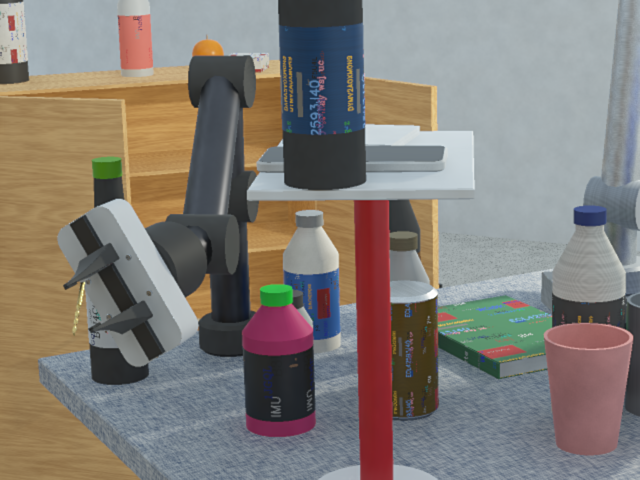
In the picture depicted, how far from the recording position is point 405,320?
1382 mm

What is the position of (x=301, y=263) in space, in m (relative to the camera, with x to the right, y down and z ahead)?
(-0.020, 0.025, 1.593)

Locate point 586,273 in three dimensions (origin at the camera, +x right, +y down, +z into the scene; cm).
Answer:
(24.4, 3.1, 135.8)

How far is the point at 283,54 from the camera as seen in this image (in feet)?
3.437

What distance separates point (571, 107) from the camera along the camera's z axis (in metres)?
5.009

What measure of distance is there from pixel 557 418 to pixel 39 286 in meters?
1.651

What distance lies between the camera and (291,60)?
3.414 feet

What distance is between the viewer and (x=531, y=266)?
191.19 inches

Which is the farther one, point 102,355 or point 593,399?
point 102,355

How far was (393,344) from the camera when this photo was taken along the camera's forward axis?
1390 mm

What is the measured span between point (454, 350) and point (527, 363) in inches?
3.65

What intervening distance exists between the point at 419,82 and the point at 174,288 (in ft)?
13.399

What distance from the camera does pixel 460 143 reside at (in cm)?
121.8

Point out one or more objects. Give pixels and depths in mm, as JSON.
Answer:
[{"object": "bottle", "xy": [315, 277], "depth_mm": 1595}, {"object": "can", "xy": [414, 350], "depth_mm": 1390}]

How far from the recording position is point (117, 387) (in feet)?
5.005

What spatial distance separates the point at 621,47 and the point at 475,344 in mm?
445

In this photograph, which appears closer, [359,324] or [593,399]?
[359,324]

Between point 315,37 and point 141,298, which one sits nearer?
point 315,37
